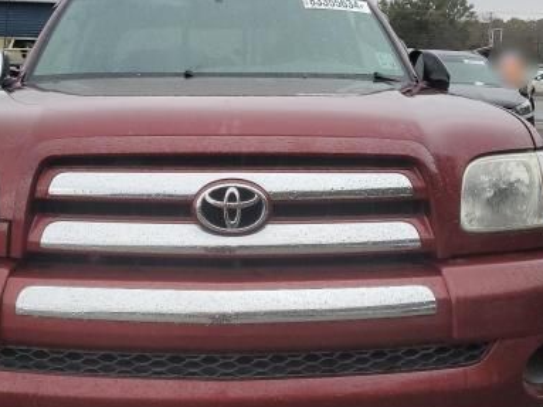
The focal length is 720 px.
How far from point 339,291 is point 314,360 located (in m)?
0.19

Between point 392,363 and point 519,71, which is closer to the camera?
point 392,363

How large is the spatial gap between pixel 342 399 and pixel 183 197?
24.3 inches

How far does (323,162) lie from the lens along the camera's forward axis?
1.83m

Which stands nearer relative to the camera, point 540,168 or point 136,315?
point 136,315

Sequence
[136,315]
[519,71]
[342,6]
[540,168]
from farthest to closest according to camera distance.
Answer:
[519,71], [342,6], [540,168], [136,315]

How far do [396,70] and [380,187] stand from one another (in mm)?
1280

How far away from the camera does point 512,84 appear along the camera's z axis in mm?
9849

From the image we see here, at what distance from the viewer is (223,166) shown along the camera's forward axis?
5.85 feet

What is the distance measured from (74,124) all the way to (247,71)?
3.64 feet

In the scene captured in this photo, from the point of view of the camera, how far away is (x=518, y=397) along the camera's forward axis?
73.6 inches

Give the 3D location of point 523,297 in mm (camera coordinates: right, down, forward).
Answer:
(620, 232, 1826)

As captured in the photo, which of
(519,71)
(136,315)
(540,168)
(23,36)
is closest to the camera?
(136,315)

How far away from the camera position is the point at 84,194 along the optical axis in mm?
1755

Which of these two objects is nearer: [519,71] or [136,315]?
[136,315]

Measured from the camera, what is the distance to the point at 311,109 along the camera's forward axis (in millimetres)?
1960

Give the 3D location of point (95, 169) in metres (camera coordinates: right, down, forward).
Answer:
(-0.44, -0.09, 1.78)

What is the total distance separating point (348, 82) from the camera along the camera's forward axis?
268 cm

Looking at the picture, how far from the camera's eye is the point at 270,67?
287cm

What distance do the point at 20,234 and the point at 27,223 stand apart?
34mm

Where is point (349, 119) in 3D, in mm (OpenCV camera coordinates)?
(201, -217, 1907)

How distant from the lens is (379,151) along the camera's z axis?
1.85 meters

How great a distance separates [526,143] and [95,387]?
1.30 metres
